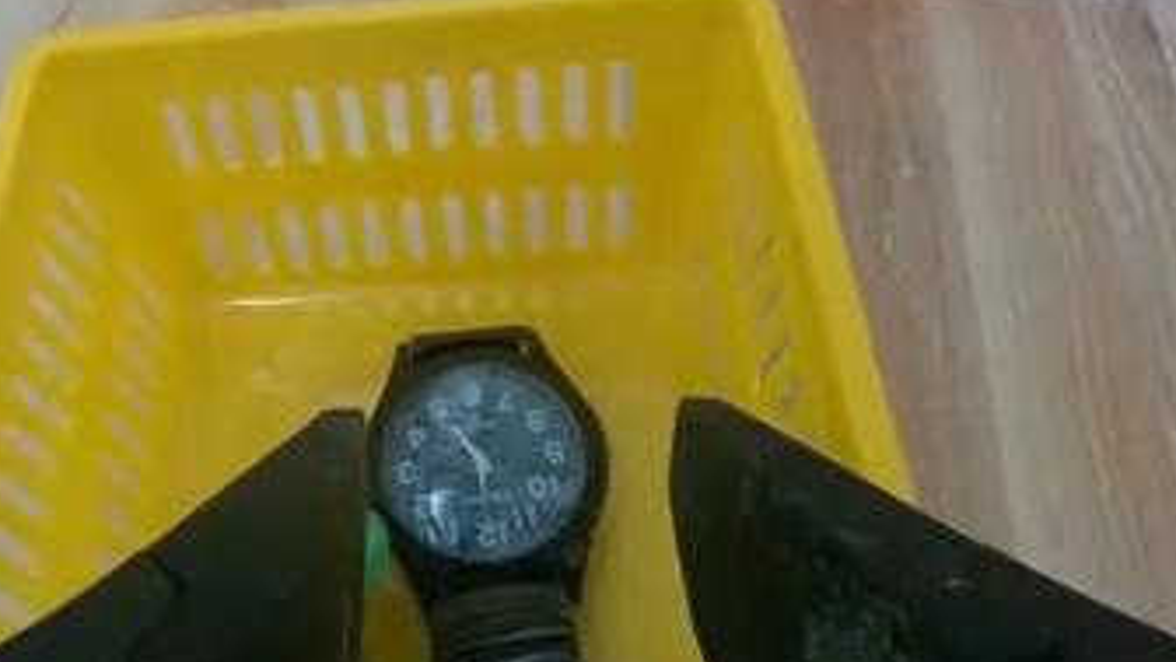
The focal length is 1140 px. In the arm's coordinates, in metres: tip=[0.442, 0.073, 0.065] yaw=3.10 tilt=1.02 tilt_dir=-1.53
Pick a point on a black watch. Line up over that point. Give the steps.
Black watch: at (484, 460)
Spot straight below the gripper: (556, 637)
Offset right in the picture ≈ -0.008 m
Offset up in the picture ≈ 0.028 m
Picture right, in the arm's axes = (cos(yaw), sin(yaw)) = (cos(3.10), sin(3.10)) = (-0.999, 0.042)
Picture up, in the arm's axes = (-sin(yaw), cos(yaw)) = (-0.042, -0.999)
Move = offset right × picture right + offset up × picture up = -0.008 × (-0.999, 0.042) + 0.028 × (-0.042, -0.999) = (0.007, -0.028) m
Goal = tip + move = (0.442, 0.073) + (0.007, -0.028) = (0.449, 0.045) m
Distance to move = √(0.007² + (-0.028)²) = 0.029 m
Lined up before the move (within 0.02 m)? 0.029 ≥ 0.02, so no
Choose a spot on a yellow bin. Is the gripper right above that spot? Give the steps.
Yellow bin: at (106, 320)
Spot straight below the gripper: (556, 637)
Offset right in the picture ≈ -0.066 m
Offset up in the picture ≈ 0.050 m
Picture right, in the arm's axes = (cos(yaw), sin(yaw)) = (cos(3.10), sin(3.10)) = (-0.999, 0.042)
Picture up, in the arm's axes = (-sin(yaw), cos(yaw)) = (-0.042, -0.999)
Move = offset right × picture right + offset up × picture up = -0.066 × (-0.999, 0.042) + 0.050 × (-0.042, -0.999) = (0.064, -0.053) m
Goal = tip + move = (0.442, 0.073) + (0.064, -0.053) = (0.506, 0.020) m
Distance to move = √(0.064² + (-0.053)²) = 0.083 m
Lined up (within 0.02 m)? 0.083 ≥ 0.02, so no
